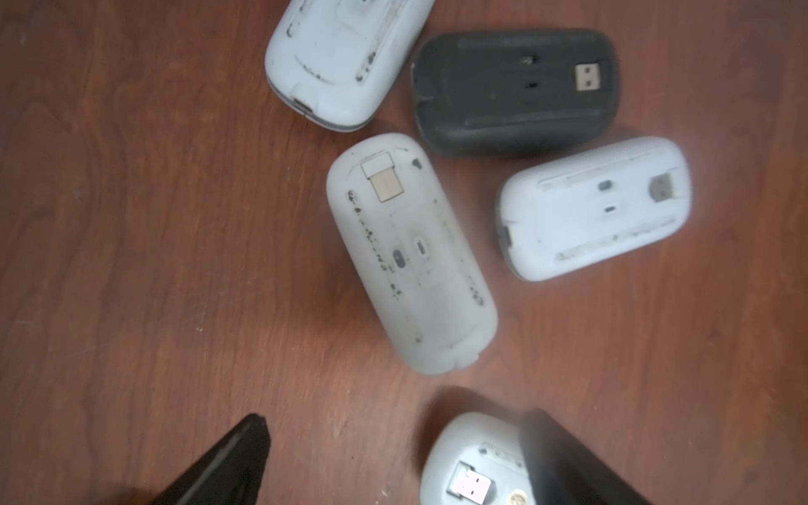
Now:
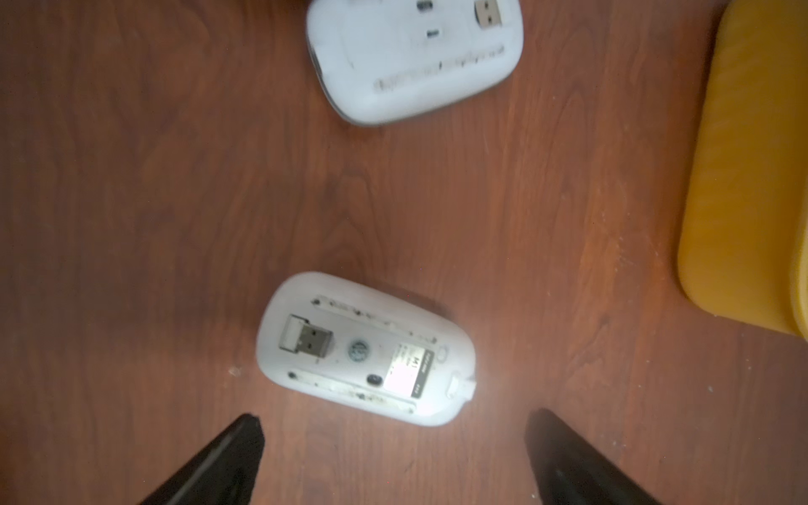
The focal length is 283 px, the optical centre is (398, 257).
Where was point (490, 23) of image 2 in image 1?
[663, 197]
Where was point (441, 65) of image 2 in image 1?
[616, 236]
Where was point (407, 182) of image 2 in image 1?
[556, 323]
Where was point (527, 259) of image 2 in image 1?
[669, 405]
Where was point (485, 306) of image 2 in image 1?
[623, 450]
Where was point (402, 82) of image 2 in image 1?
[580, 253]
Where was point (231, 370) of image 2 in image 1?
[384, 488]
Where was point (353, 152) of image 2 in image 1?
[510, 294]
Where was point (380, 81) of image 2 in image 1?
[561, 254]
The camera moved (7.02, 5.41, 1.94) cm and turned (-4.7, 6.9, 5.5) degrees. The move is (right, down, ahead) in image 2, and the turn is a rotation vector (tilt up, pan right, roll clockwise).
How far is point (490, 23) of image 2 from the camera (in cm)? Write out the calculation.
In image 1: (663, 197)
Lens distortion: small, but non-square pixels can throw off triangulation
Depth: about 14.0 cm
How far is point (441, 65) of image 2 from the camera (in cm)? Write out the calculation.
In image 1: (616, 236)
Lens distortion: small, but non-square pixels can throw off triangulation
Depth: about 13.5 cm
